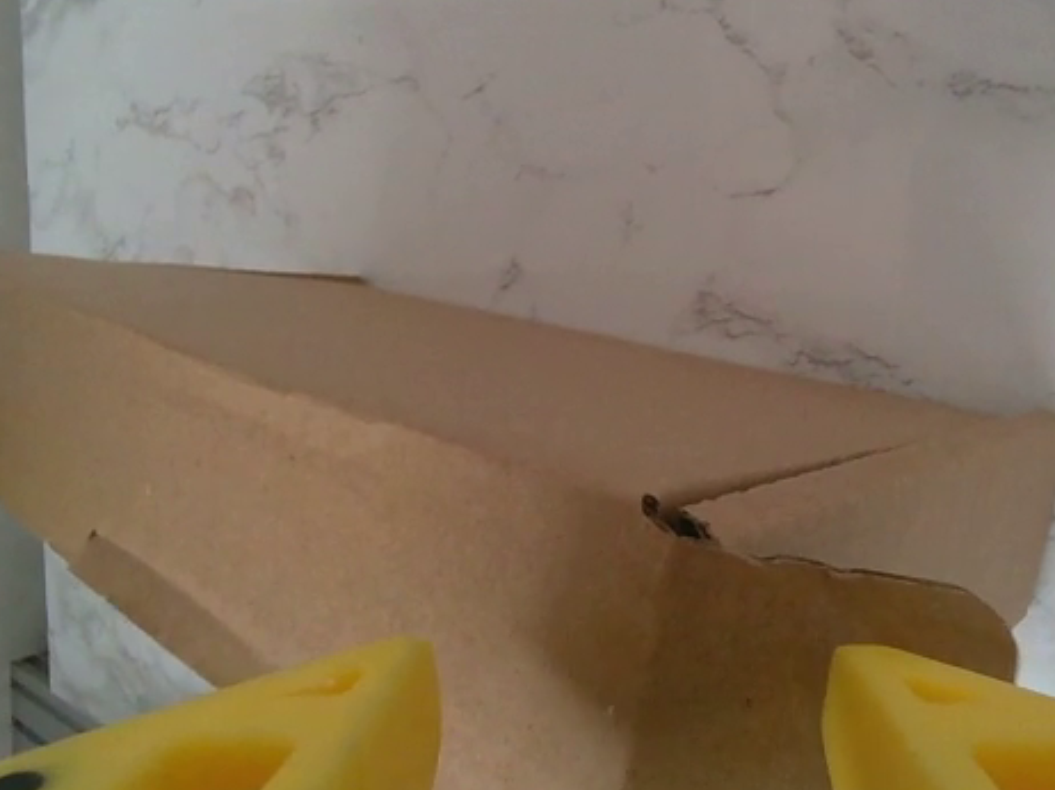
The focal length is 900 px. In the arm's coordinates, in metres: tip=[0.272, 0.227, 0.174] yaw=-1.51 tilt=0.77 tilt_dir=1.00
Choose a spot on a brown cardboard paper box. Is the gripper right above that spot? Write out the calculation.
Brown cardboard paper box: at (298, 469)
Spot straight below the gripper: (635, 685)
Offset right in the image ≈ -0.062 m
Offset up in the image ≈ 0.016 m
Image right, in the arm's axes = (cos(yaw), sin(yaw)) = (cos(-1.51), sin(-1.51)) = (0.061, -0.998)
Image up, in the arm's axes = (-sin(yaw), cos(yaw)) = (0.998, 0.061)
Move = offset right × image right + offset up × image up = -0.062 × (0.061, -0.998) + 0.016 × (0.998, 0.061) = (0.012, 0.063) m
New position = tip + move = (0.272, 0.227) + (0.012, 0.063) = (0.284, 0.290) m
Distance to move = √(0.012² + 0.063²) = 0.064 m
Lined up (within 0.02 m)? 0.064 ≥ 0.02, so no
